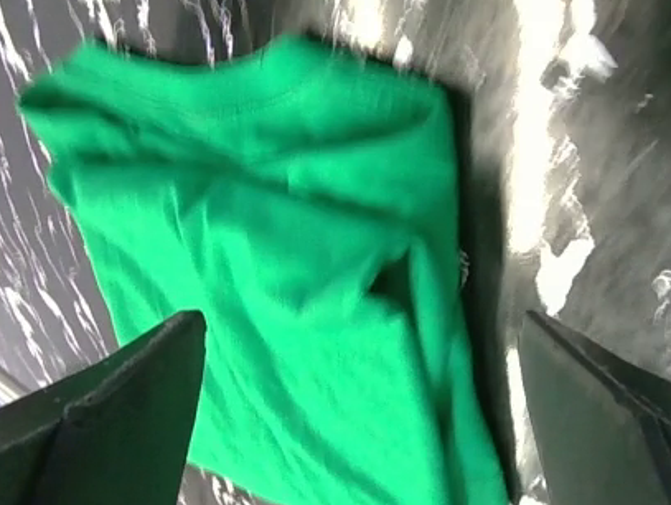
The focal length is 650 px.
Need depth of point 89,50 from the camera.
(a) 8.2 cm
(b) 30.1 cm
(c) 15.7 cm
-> b
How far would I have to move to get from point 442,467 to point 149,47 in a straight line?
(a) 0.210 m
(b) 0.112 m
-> a
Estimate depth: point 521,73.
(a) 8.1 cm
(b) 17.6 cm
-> b
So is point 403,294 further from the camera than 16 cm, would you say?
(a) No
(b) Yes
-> b
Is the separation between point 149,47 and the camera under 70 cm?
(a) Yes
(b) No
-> a
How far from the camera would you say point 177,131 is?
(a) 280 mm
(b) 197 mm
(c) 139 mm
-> a
